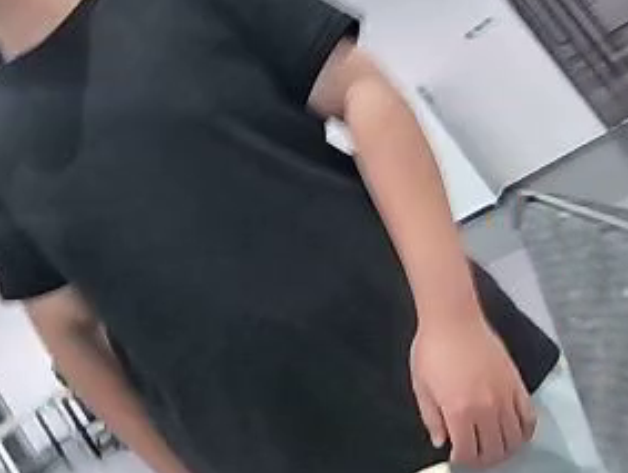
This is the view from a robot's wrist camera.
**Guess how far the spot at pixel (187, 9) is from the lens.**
27 inches.

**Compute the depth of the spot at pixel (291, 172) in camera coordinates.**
28 inches.

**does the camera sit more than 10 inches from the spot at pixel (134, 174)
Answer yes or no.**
Yes.

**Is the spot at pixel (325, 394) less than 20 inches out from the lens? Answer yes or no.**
No.

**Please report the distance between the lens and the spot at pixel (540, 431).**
27 inches.

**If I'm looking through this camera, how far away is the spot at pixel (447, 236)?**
26 inches.

